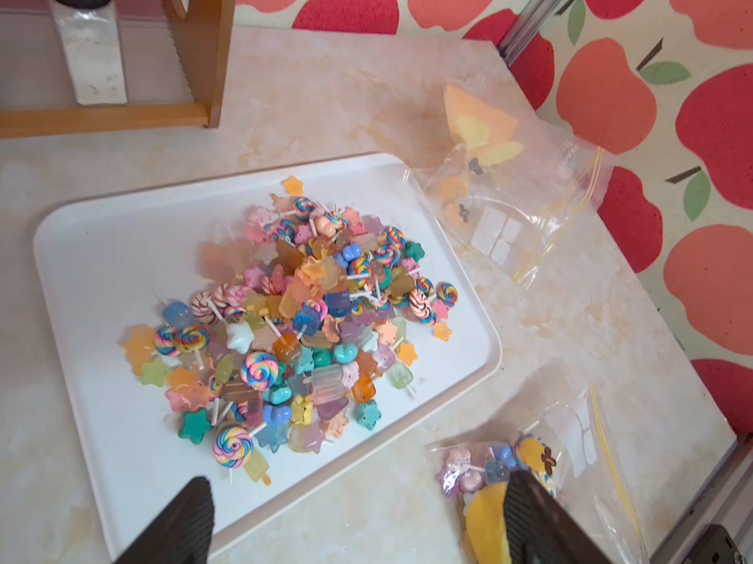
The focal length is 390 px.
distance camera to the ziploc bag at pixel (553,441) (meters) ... 0.366
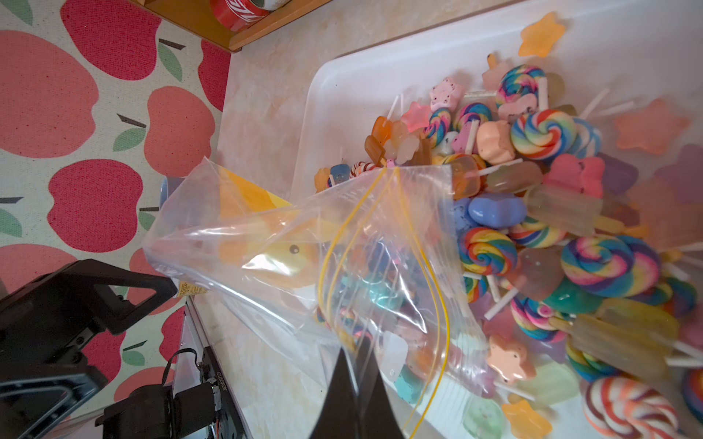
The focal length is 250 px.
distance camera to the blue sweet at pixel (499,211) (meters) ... 0.116
